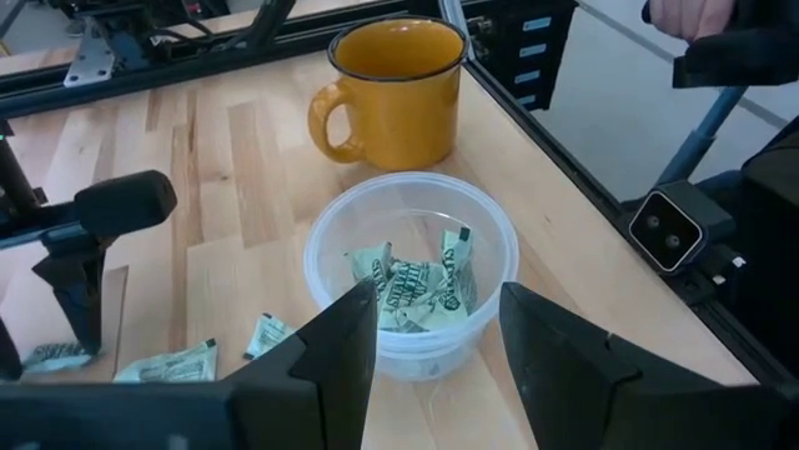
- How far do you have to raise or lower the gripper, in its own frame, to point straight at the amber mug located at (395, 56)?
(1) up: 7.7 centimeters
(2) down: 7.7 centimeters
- (1)
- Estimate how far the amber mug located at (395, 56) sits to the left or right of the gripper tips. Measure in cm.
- Left: 1.8 centimeters
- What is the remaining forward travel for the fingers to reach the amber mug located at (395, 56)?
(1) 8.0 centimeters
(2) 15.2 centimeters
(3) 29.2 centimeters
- (3)
